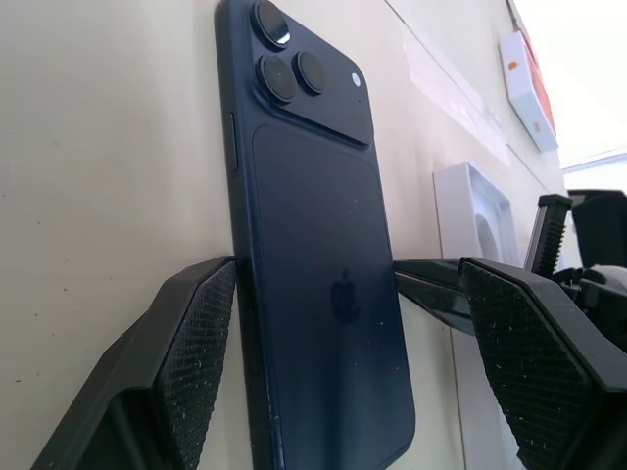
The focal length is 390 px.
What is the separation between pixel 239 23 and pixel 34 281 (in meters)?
0.09

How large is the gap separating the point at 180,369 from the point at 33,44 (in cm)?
7.5

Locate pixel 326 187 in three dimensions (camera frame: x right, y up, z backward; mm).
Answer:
(4, 17, -131)

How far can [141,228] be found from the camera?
8.9cm

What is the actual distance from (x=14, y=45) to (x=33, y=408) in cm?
7.2

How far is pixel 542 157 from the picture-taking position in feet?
1.91

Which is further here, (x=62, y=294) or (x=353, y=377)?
(x=353, y=377)

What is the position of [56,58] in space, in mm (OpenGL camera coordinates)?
(-57, 39, -83)

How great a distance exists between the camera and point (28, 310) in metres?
0.07

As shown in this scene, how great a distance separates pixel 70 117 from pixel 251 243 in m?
0.05

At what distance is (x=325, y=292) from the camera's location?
119 millimetres

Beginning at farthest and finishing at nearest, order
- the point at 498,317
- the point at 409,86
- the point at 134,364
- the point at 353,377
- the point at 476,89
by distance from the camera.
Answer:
the point at 476,89 → the point at 409,86 → the point at 353,377 → the point at 498,317 → the point at 134,364

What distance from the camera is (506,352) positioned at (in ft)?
0.26

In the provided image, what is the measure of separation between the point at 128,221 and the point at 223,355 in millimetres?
38

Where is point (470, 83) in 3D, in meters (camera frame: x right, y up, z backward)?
(0.141, 0.139, -0.345)

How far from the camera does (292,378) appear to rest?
0.10m

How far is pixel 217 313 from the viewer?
0.09m

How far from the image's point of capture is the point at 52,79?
8.1cm

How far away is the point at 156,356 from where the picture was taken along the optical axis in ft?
0.20

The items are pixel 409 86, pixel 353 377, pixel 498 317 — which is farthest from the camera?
pixel 409 86

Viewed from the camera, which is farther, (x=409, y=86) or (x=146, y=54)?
(x=409, y=86)
